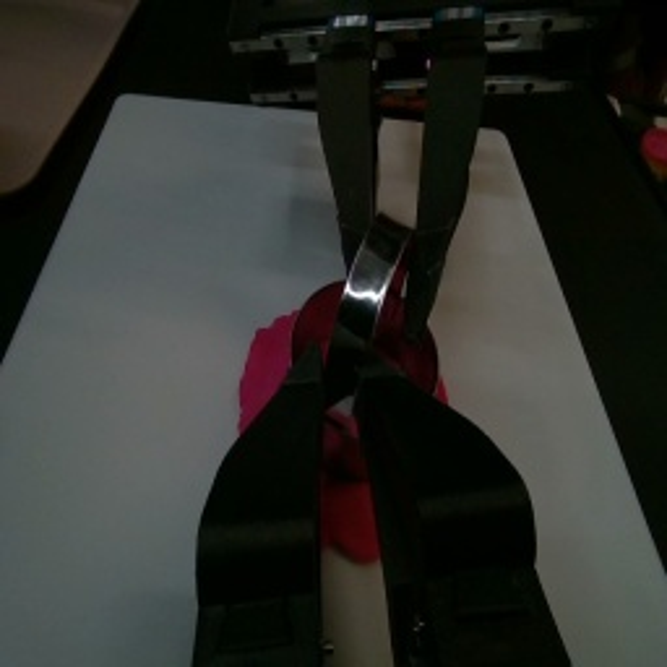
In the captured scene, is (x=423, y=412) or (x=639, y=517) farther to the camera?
(x=639, y=517)

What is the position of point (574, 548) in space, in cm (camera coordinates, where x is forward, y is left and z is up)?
(13.7, -8.1, -5.3)

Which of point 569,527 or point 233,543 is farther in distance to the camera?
point 569,527

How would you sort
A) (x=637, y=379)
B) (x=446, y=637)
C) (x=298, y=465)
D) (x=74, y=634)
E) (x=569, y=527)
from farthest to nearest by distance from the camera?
1. (x=637, y=379)
2. (x=569, y=527)
3. (x=74, y=634)
4. (x=298, y=465)
5. (x=446, y=637)

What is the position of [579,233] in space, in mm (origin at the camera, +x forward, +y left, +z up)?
(208, -125, 41)

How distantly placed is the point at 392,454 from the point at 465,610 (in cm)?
3.0

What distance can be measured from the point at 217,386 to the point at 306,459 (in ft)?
0.239

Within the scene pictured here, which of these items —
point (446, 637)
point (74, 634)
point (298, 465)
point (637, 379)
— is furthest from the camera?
point (637, 379)

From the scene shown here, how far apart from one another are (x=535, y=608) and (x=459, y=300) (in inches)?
4.70

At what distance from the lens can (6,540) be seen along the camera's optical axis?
12.1 cm

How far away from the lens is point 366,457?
0.127 m

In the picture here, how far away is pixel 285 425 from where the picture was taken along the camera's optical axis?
10.3 centimetres

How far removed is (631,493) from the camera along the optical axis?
0.486ft

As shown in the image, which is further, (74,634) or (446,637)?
(74,634)

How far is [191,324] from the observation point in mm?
162

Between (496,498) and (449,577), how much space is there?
0.045 ft

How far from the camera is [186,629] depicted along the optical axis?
0.390ft

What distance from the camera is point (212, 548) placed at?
7.0 cm

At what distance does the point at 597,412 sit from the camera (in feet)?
0.524

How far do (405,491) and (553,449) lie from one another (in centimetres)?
9.5

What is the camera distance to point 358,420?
4.91 inches

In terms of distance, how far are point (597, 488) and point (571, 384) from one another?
0.104 feet

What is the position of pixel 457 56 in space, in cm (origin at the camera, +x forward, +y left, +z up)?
(14.2, -4.3, 7.5)
